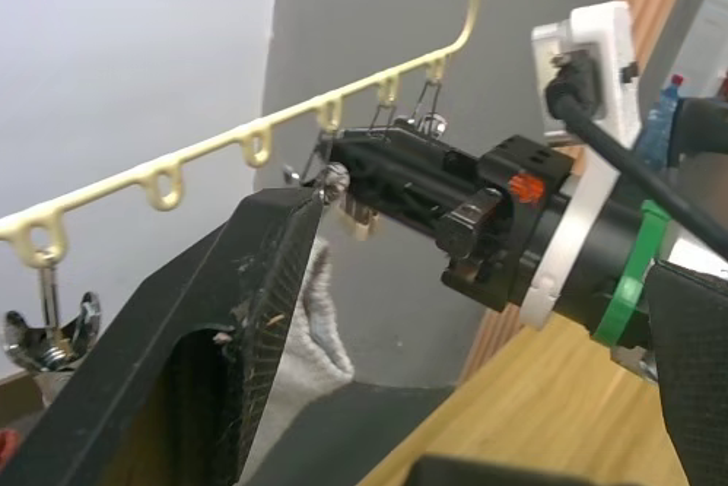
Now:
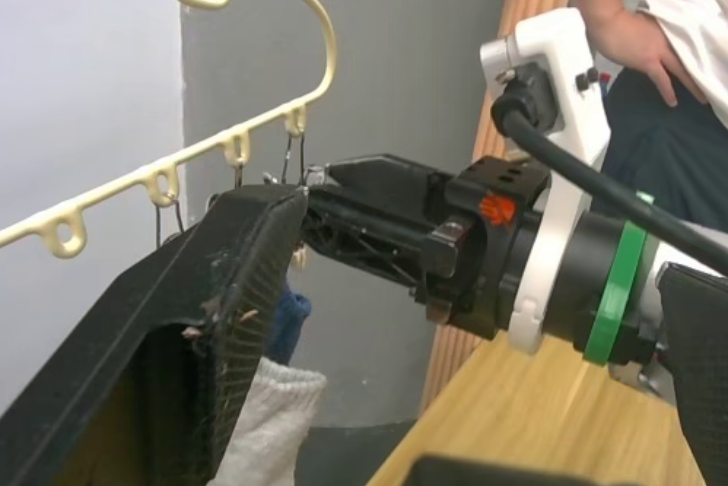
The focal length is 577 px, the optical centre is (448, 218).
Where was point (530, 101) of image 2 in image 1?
moved
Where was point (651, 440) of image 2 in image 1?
hidden
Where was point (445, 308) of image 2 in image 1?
moved
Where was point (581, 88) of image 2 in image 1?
moved
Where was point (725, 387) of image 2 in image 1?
on the gripper
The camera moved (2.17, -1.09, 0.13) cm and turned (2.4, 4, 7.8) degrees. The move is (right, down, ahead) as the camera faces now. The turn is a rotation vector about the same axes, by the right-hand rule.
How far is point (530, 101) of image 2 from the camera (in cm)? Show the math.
In image 1: it moved, so can't triangulate
Depth by eye ≈ 16.3 cm
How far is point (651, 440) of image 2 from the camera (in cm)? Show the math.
In image 1: hidden, so can't triangulate
Depth by eye ≈ 46.2 cm
